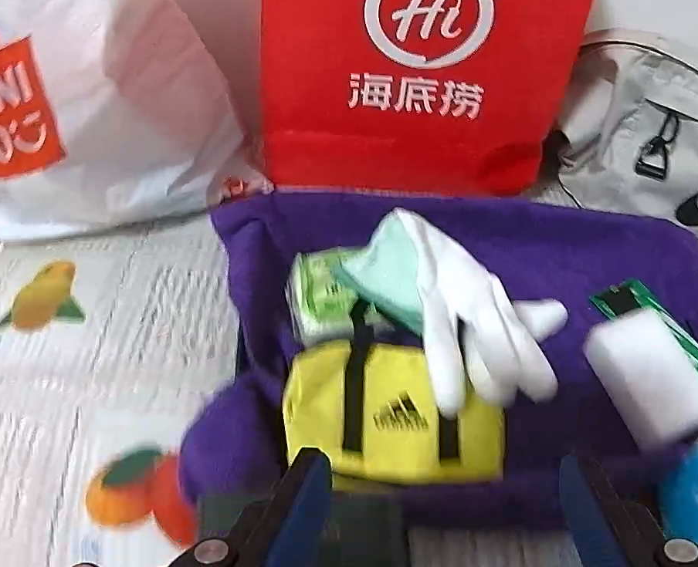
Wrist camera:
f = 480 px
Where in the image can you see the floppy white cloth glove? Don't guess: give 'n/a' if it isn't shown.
(469, 327)

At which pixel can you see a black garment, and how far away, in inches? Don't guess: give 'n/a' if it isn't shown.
n/a

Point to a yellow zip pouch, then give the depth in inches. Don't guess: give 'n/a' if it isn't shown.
(392, 414), 8.9in

